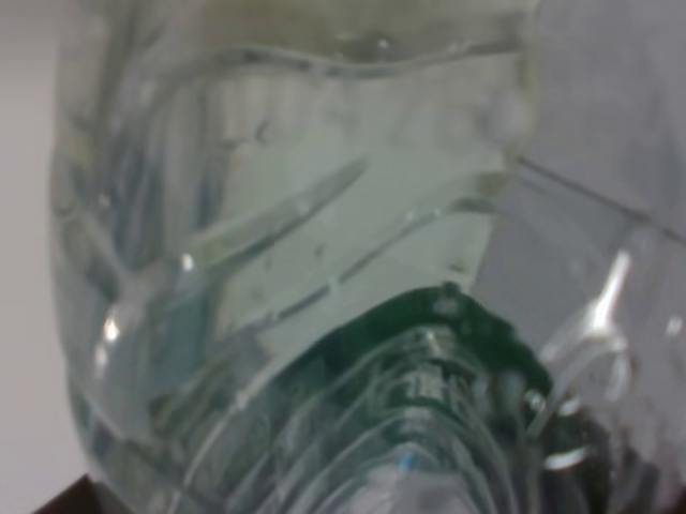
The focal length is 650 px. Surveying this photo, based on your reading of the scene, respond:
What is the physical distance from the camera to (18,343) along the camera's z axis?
0.21 meters

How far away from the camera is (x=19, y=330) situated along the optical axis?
21.2 centimetres
